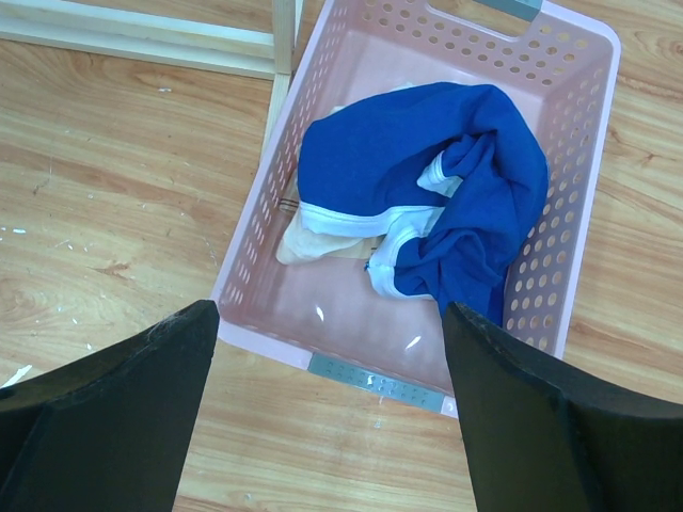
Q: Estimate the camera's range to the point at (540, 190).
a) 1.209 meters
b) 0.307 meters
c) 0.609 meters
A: b)
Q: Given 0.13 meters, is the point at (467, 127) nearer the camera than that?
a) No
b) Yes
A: a)
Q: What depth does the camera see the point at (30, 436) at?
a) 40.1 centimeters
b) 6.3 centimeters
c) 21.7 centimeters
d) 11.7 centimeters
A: b)
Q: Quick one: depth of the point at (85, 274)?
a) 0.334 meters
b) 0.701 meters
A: a)
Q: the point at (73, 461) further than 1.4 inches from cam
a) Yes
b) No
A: a)
